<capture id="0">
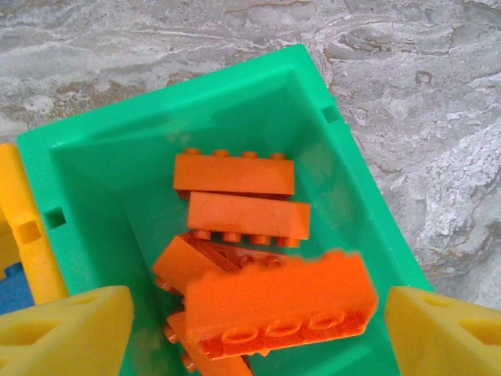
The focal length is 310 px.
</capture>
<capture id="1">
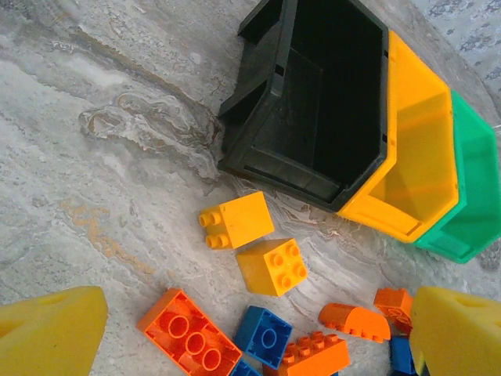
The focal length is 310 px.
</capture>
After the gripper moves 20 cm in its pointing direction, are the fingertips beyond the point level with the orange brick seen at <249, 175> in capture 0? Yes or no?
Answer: yes
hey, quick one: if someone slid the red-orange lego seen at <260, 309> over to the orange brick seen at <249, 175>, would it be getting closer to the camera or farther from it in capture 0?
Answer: farther
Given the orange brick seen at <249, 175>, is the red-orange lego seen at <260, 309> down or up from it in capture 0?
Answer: down
